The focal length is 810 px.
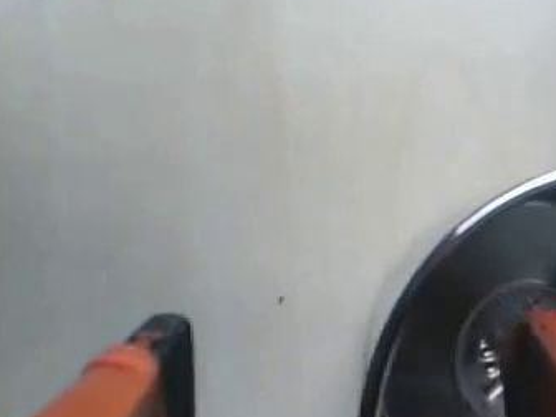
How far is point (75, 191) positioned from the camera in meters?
0.20

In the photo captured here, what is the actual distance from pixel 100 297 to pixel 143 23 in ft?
0.22

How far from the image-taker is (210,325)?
198 mm

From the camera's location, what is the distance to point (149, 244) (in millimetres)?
201

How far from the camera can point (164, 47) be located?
0.663ft

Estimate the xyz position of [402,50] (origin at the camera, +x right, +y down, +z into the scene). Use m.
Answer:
(0.030, -0.039, 0.195)

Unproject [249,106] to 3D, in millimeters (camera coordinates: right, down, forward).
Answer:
(-7, -25, 199)

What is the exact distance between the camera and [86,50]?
0.20 metres

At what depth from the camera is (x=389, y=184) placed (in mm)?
194

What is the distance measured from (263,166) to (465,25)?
0.197ft

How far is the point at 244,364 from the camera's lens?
0.20 meters

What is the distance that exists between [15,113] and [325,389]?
10.0 centimetres

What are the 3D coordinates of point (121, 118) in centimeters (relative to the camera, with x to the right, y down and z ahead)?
(-3.8, -2.2, 20.3)

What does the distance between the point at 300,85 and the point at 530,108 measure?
0.06 meters

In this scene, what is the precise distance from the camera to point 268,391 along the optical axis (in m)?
0.20

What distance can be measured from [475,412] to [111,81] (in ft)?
0.38

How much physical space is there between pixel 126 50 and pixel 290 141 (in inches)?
1.81

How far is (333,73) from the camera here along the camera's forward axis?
0.20 m
